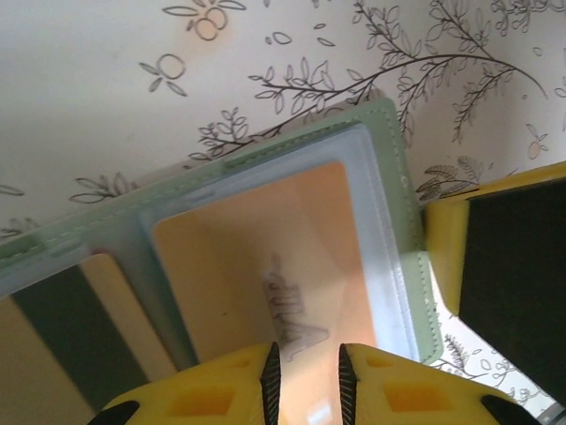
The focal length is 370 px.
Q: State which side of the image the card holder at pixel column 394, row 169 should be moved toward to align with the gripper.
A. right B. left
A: B
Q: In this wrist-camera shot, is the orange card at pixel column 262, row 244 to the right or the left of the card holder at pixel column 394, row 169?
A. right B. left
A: B
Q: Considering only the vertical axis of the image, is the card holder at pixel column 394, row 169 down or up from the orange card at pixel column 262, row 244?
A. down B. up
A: B
